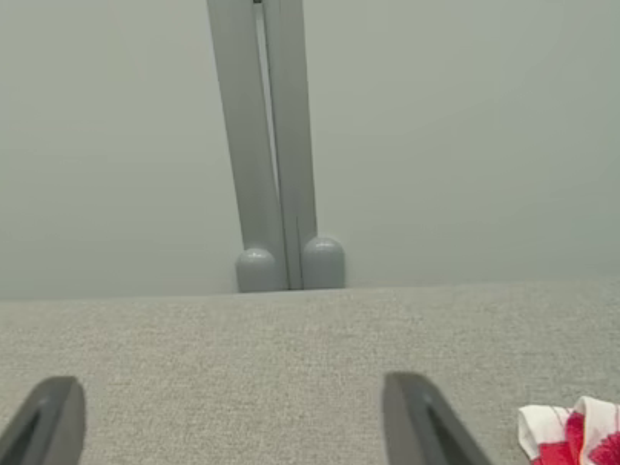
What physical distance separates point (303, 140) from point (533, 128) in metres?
0.185

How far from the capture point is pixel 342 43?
2.067 feet

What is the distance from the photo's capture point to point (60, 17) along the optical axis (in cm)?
61.6

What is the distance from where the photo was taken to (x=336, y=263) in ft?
2.343

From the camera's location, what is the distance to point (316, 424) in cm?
30.0

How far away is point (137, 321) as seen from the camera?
39.0 cm

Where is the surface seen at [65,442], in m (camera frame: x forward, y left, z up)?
(0.089, 0.031, -0.026)

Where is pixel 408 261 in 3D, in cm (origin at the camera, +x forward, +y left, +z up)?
(71.8, -8.9, -2.8)

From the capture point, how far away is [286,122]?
25.93 inches

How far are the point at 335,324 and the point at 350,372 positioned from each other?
4.6cm

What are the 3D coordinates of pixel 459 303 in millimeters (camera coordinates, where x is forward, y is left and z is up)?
(388, -73, -36)

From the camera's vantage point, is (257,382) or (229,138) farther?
(229,138)

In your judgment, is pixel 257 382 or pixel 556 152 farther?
pixel 556 152

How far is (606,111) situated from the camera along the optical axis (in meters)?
0.648

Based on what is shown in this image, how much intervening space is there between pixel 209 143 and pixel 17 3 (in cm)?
19.1

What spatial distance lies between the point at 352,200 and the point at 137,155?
19.4cm

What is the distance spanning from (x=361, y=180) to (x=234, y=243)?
5.05 inches

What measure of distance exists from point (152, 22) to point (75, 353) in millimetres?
342

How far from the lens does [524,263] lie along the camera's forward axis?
2.340 feet

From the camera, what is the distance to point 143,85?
64.1 centimetres
